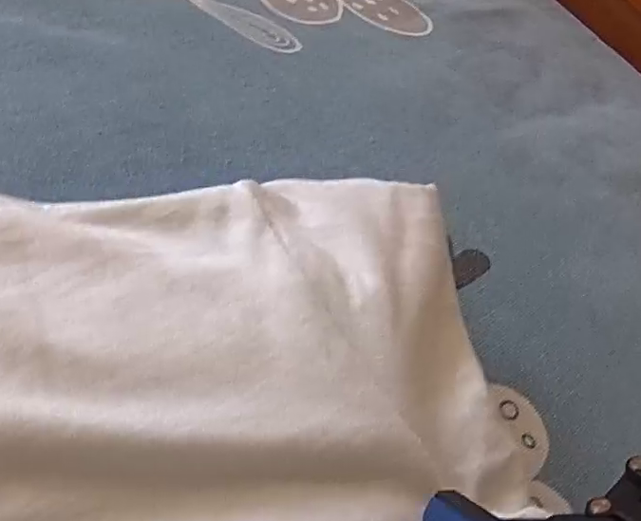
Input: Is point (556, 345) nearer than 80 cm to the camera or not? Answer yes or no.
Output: yes
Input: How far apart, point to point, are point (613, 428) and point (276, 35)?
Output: 26.9 cm
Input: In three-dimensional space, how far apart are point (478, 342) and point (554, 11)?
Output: 45.1 cm
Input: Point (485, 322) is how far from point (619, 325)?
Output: 9.5 cm
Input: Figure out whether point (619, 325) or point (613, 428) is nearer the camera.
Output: point (613, 428)
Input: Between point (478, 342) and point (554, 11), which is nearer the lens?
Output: point (478, 342)
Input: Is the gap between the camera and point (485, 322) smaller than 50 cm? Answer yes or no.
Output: yes
